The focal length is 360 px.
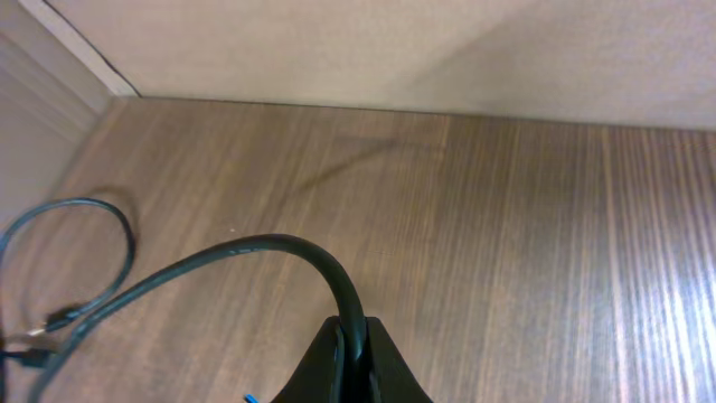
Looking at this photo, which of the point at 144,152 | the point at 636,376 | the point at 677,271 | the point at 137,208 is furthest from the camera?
the point at 144,152

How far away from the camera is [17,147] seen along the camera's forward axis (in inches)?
12.88

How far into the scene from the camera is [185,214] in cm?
32.5

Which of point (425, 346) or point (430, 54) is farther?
point (430, 54)

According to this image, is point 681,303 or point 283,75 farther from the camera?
point 283,75

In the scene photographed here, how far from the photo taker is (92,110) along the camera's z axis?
387mm

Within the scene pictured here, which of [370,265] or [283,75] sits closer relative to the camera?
[370,265]

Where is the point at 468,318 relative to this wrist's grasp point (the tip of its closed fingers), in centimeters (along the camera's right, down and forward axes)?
(7.6, 4.4, 14.8)

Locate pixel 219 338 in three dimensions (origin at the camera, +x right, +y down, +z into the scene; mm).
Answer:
(-100, 102, 268)

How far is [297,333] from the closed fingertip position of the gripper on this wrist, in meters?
0.180

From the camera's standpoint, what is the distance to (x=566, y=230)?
10.07 inches

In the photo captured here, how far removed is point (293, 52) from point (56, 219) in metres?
0.282

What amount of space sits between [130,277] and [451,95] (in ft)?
1.017

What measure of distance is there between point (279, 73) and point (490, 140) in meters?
0.193

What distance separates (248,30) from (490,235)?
0.246 m

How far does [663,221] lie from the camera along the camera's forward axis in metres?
0.246

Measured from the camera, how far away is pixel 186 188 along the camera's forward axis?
33.8 centimetres

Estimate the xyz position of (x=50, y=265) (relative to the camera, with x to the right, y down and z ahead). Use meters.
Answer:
(-0.276, 0.059, 0.326)

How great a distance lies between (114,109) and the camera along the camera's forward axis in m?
0.406

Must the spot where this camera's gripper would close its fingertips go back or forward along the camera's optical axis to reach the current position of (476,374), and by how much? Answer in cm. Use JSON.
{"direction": "forward", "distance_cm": 13.2}

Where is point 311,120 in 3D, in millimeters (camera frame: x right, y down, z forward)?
(-41, -77, 346)

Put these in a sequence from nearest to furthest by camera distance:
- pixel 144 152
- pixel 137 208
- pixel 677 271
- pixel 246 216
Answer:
pixel 677 271 < pixel 246 216 < pixel 137 208 < pixel 144 152

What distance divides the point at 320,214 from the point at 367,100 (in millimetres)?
113

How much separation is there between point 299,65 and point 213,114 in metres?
0.122

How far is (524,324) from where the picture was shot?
234mm

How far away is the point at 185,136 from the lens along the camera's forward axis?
0.370 metres

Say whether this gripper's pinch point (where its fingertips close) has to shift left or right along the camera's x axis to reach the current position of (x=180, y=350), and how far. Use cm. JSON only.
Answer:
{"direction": "left", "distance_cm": 13.0}
